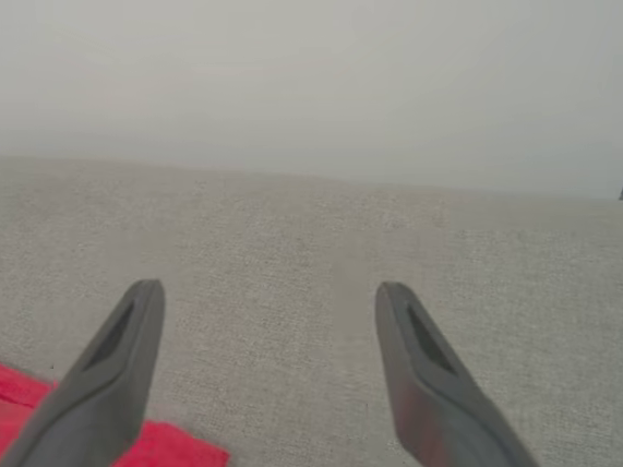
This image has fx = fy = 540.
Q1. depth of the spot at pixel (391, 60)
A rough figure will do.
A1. 58 cm

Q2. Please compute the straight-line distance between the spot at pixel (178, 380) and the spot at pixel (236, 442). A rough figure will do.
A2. 5 cm

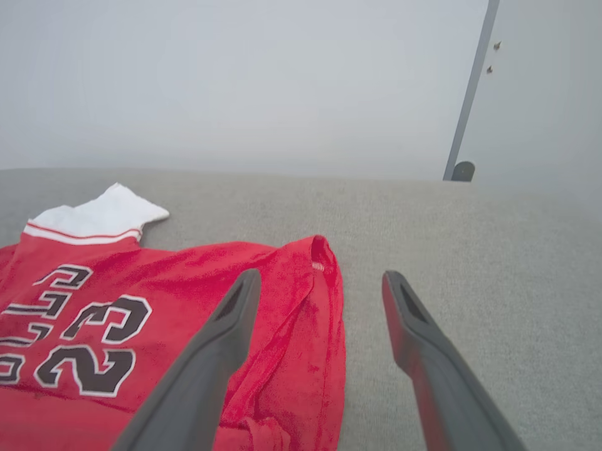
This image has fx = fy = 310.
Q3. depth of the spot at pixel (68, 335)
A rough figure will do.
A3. 27 cm

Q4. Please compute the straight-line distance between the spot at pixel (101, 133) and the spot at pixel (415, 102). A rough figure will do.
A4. 66 cm

